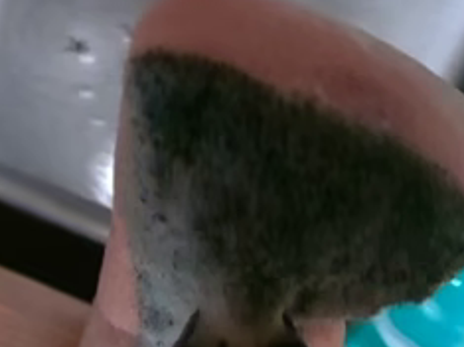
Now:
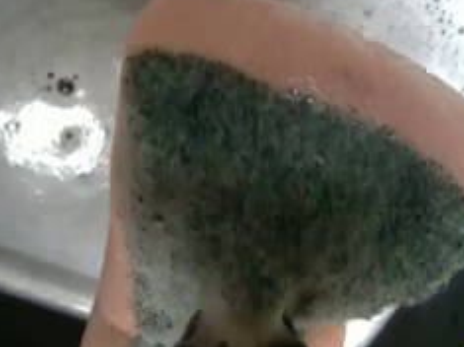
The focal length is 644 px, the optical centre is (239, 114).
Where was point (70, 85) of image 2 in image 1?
[85, 48]
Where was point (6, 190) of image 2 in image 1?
[41, 132]
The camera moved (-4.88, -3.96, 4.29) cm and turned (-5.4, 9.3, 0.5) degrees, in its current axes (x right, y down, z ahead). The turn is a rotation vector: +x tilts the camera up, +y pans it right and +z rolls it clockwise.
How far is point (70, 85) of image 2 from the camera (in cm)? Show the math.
In image 1: (85, 48)
Lens distortion: small
Without the rotation = (85, 48) rotated by (5.4, -9.3, -0.5) degrees = (-35, -18)
Disparity in x = -35 − 70 = -105 px
Pixels from centre = -35 − 239 = -274 px
Depth = (focal length × move right − pixels from centre × move ahead) ÷ disparity = (644 × (-4.88) − (-274) × 4.29) ÷ (-105) = (-3142.72 − (-1175.46)) ÷ (-105) = -1967.26 ÷ (-105) = 18.7 cm
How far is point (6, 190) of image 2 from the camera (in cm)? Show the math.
In image 1: (41, 132)
Lens distortion: small
Without the rotation = (41, 132) rotated by (5.4, -9.3, -0.5) degrees = (-81, 73)
Disparity in y = 73 − 190 = -117 px
Pixels from centre = 73 − 114 = -41 px
Depth = (focal length × move down − pixels from centre × move ahead) ÷ disparity = (644 × (-3.96) − (-41) × 4.29) ÷ (-117) = (-2550.24 − (-175.89)) ÷ (-117) = -2374.35 ÷ (-117) = 20.3 cm
